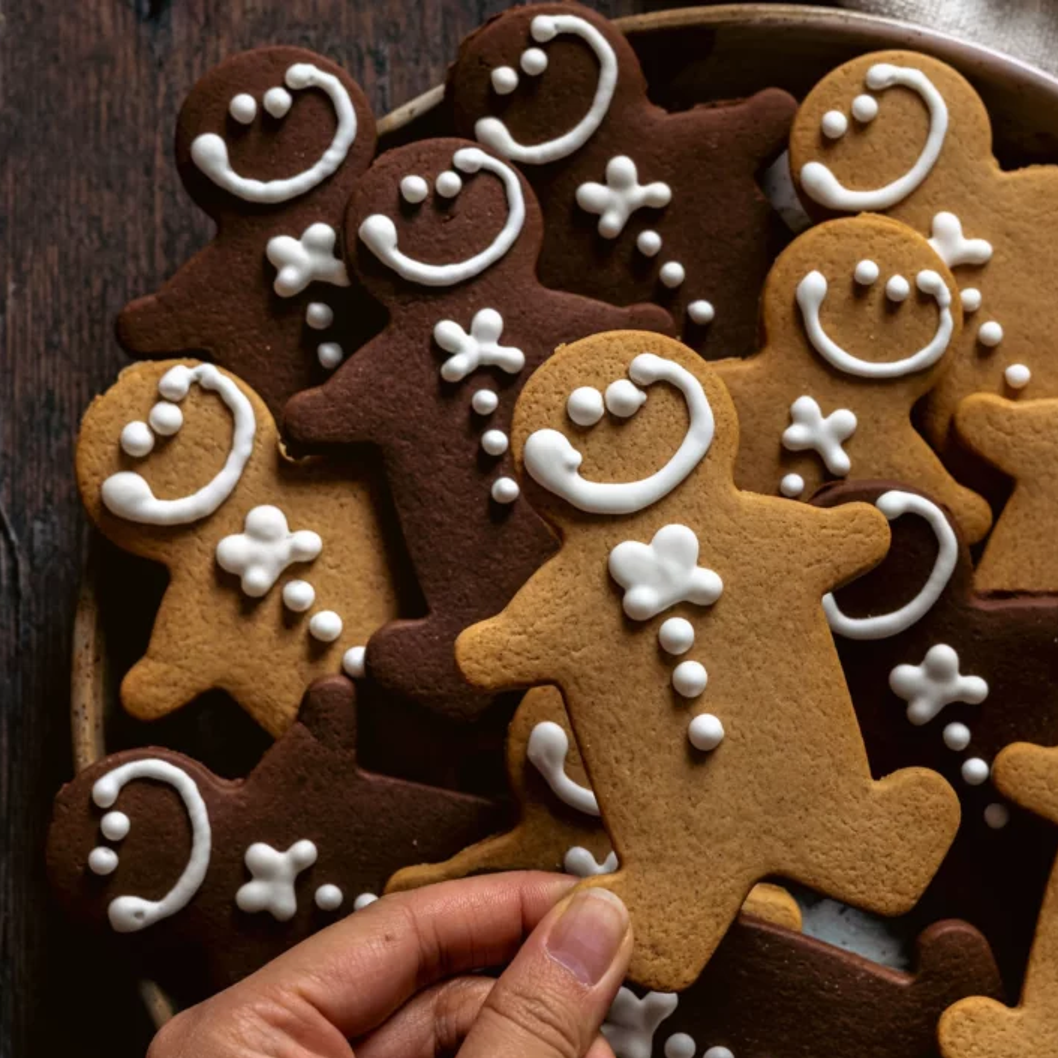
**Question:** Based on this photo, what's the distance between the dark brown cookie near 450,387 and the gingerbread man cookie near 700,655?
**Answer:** ~7.7 cm.

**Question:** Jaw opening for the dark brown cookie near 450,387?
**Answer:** ~7.0 cm.

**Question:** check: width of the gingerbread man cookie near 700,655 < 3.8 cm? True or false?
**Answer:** False.

